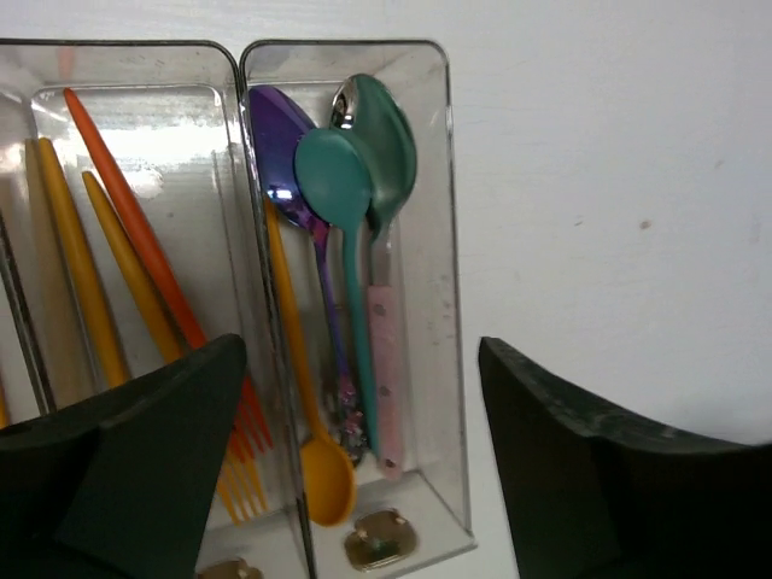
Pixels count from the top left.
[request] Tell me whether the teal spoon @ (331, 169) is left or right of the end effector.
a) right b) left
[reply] b
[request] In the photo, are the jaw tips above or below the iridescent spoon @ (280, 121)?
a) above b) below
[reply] b
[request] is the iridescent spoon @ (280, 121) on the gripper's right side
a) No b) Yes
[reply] a
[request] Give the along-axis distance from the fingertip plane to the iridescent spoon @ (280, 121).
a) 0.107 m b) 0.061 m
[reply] a
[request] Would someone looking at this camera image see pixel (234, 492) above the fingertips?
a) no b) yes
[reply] a
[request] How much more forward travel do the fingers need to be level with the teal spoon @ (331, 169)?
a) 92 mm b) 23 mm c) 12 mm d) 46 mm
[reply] a
